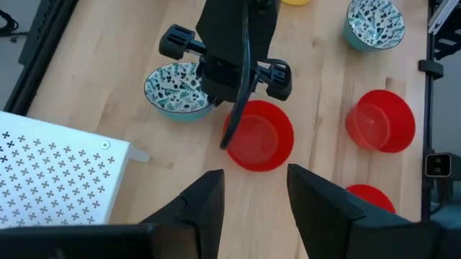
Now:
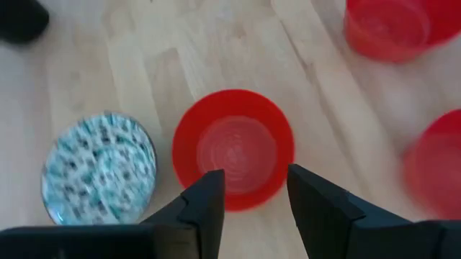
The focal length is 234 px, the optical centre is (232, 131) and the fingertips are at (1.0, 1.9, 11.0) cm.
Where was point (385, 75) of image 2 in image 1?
[351, 149]
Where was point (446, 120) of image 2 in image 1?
[363, 188]
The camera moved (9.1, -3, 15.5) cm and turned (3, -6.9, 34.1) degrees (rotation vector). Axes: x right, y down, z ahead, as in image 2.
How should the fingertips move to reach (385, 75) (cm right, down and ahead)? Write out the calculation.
In image 1: (351, 149)
Lens distortion: small
Without the rotation = (351, 149) rotated by (-3, 6.9, -34.1) degrees = (379, 79)
Shift in x = 379 - 385 = -6 px, too small to triangulate
Estimated depth ≈ 27.0 cm
Right of the camera ≈ 17.9 cm
Down from the camera ≈ -6.5 cm
Offset = (right, down, depth) - fingertips = (17.9, -6.5, 27.0) - (1.0, 1.9, 11.0) = (16.9, -8.4, 16.0) cm
Between the fingers? no
